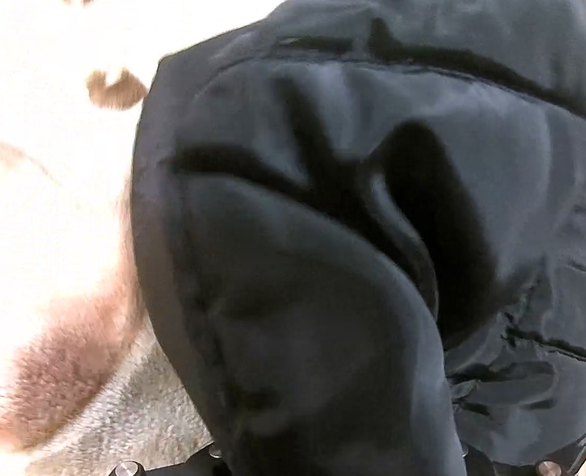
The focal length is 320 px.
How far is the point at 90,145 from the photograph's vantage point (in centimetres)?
11.8

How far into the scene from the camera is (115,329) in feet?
0.339

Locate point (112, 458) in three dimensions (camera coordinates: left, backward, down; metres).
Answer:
(0.071, -0.085, 0.075)

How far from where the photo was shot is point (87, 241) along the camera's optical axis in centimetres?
10.7

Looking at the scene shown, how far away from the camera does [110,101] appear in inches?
4.98

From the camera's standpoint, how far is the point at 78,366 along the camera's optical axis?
0.298ft

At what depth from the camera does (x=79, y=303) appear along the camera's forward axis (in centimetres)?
9.9

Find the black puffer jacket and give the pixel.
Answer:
(370, 210)

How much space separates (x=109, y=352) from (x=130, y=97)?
114 mm

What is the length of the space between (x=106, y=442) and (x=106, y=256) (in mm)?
69

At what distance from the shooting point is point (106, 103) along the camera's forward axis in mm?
125

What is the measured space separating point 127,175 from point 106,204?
1.6 centimetres

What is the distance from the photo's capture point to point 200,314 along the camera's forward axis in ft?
0.250

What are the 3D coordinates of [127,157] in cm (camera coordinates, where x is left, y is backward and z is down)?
(7.2, -12.5, -3.8)
